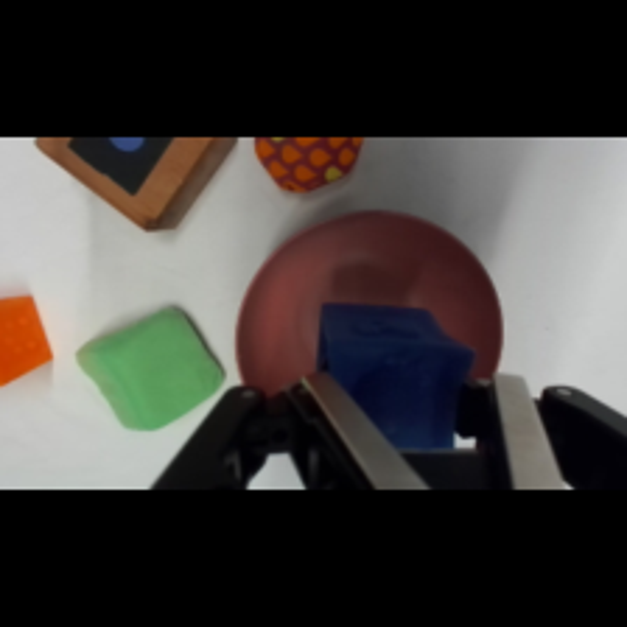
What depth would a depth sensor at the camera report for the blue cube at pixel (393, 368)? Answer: 12.4 cm.
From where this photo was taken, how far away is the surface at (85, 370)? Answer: 27.4 cm.
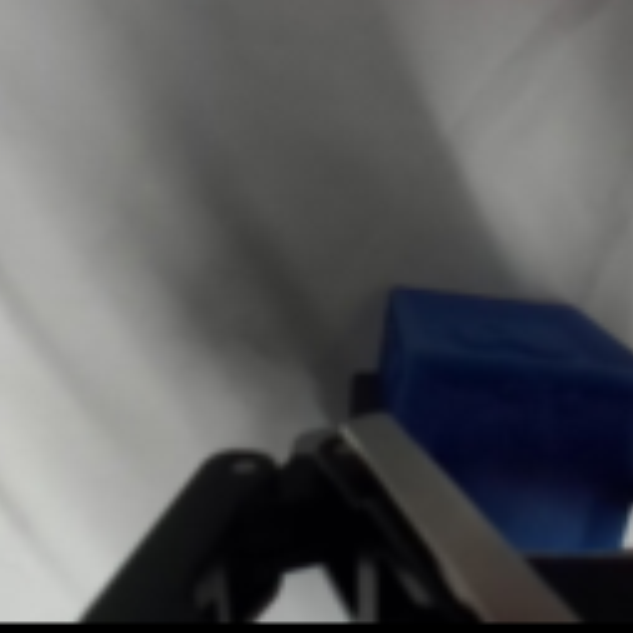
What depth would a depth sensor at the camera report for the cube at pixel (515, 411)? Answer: 12.0 cm.
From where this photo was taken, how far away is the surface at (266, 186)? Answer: 16.4 cm.
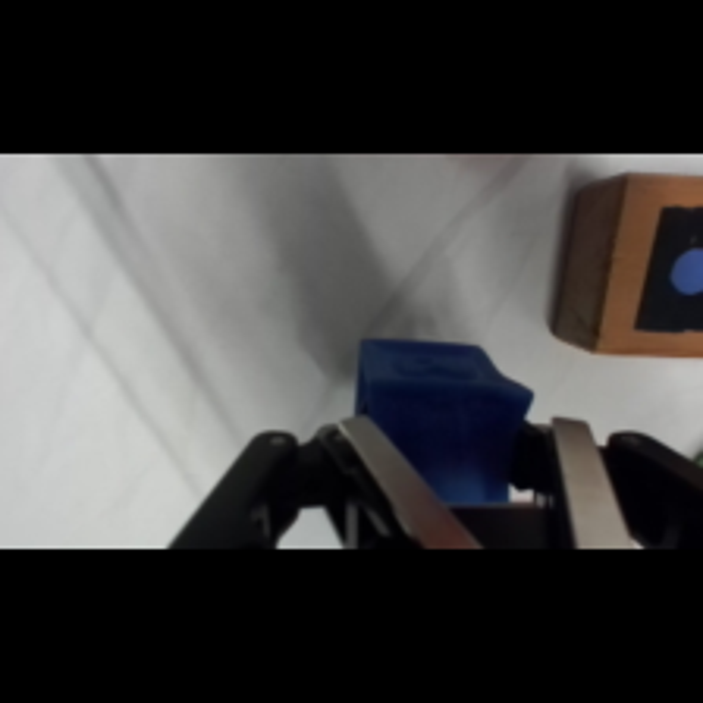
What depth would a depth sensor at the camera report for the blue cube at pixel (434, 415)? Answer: 12.5 cm.
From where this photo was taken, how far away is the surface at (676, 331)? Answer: 19.6 cm.
